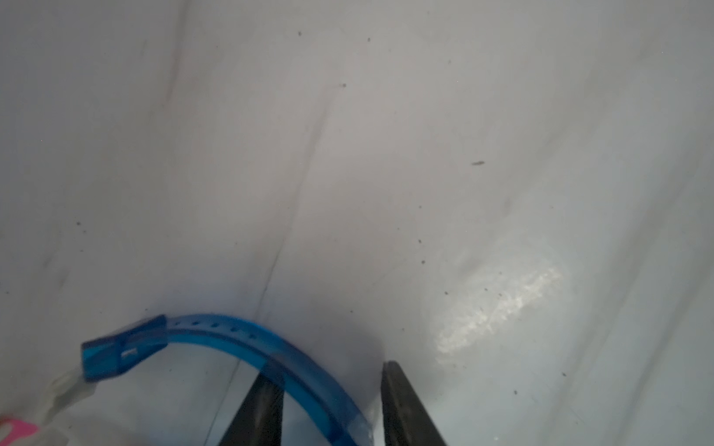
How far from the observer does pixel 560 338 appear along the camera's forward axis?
99 mm

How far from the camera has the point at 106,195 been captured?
0.300 feet

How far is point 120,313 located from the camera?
3.83 inches

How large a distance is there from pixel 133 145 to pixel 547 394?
0.154 meters

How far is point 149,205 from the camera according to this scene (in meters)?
0.092

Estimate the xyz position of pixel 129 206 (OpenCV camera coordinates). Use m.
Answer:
(-0.074, -0.005, 0.092)

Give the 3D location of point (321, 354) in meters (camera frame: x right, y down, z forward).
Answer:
(-0.012, 0.041, 0.100)

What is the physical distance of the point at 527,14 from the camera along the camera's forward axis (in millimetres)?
84

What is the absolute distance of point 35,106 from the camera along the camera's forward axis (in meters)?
0.087

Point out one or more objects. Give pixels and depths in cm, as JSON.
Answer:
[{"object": "blue watch", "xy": [217, 328], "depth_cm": 9.2}]

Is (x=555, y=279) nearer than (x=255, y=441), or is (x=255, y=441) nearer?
(x=255, y=441)

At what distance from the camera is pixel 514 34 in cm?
8.5

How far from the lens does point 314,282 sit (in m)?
0.096

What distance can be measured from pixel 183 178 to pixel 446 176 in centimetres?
8.2

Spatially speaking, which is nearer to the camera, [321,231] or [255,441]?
[255,441]

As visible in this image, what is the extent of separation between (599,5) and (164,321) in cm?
15.9

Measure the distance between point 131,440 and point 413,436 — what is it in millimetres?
105

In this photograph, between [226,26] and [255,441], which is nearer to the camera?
[255,441]
